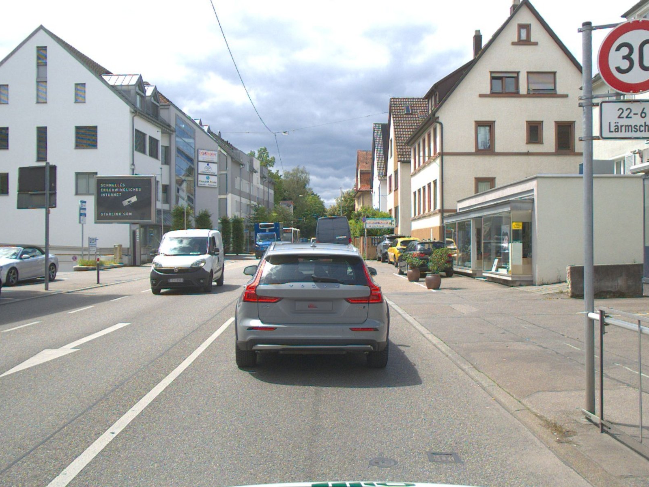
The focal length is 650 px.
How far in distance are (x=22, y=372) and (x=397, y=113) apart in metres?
48.6

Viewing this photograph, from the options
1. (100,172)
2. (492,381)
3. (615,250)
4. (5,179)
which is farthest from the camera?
(5,179)

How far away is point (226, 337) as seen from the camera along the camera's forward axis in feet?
34.8

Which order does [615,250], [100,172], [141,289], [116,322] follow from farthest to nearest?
[100,172] > [141,289] > [615,250] > [116,322]

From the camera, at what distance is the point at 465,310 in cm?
1424

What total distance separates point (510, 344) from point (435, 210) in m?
26.5

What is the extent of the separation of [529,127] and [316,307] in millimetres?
30438

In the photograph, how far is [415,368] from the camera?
8138 millimetres

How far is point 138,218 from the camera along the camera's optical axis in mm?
41021

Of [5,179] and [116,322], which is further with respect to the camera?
[5,179]

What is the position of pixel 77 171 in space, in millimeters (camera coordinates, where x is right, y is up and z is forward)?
(-18028, 5029, 47916)

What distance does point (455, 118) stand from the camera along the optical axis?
114ft

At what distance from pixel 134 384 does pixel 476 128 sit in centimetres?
3034

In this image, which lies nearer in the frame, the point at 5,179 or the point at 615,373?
the point at 615,373

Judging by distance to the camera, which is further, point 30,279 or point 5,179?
point 5,179

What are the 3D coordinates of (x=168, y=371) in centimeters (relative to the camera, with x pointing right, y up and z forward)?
(-183, -143, 768)

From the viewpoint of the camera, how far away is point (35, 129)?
1896 inches

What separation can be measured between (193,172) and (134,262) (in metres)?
19.3

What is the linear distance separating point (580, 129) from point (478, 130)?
544cm

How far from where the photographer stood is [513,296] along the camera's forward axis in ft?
55.3

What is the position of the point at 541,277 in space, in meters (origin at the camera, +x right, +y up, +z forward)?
(6.39, -0.96, 19.26)

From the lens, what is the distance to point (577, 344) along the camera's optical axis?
374 inches

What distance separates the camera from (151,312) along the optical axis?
14178mm
